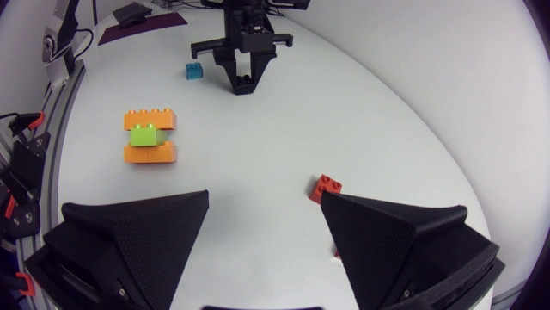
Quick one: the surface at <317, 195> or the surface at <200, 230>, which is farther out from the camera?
the surface at <317, 195>

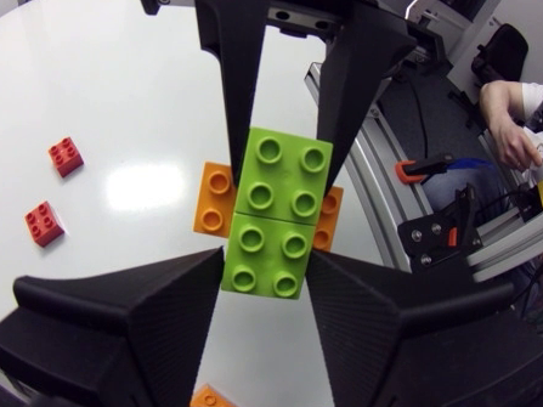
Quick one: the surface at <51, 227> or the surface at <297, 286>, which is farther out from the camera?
the surface at <51, 227>

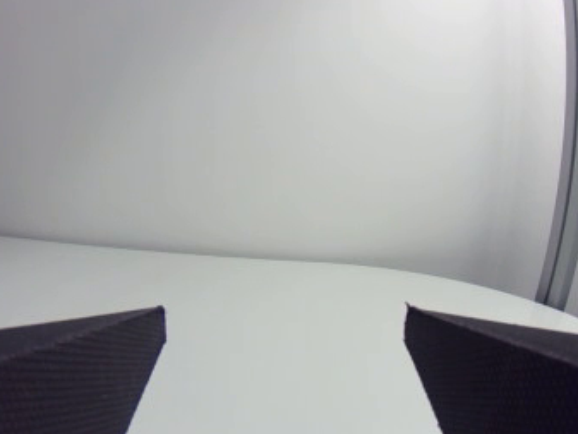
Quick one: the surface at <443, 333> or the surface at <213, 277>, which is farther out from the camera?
the surface at <213, 277>

